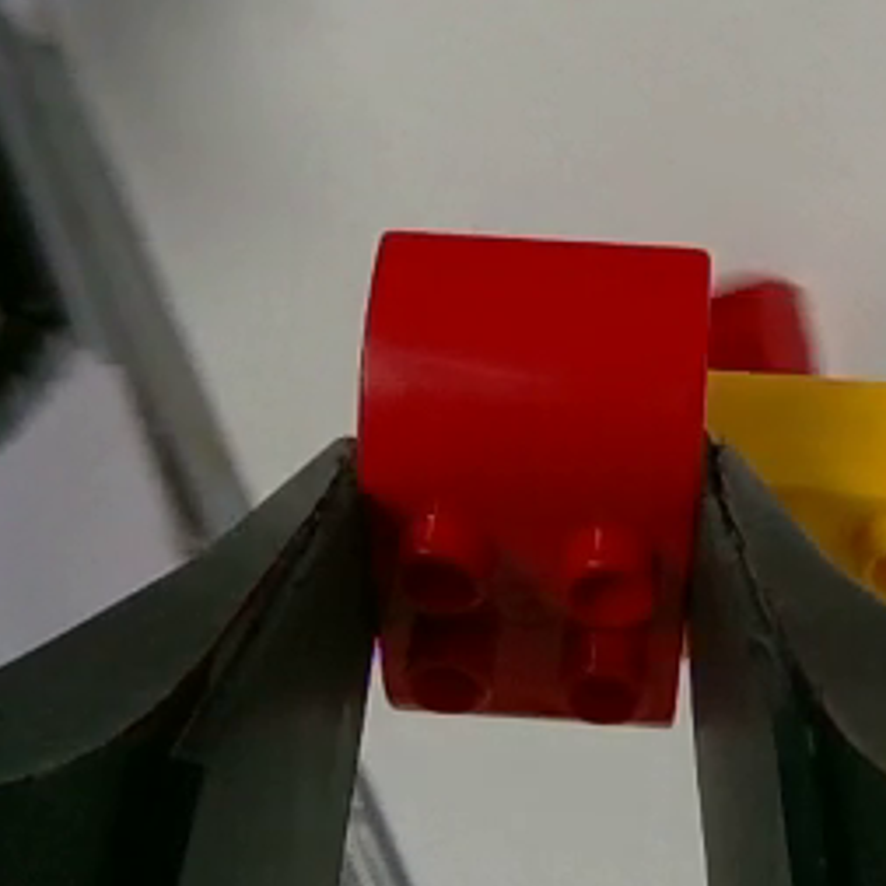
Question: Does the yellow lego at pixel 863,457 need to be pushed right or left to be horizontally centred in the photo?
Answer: left

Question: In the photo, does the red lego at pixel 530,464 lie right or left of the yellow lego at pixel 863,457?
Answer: left

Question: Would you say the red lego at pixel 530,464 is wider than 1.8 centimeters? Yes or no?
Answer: yes

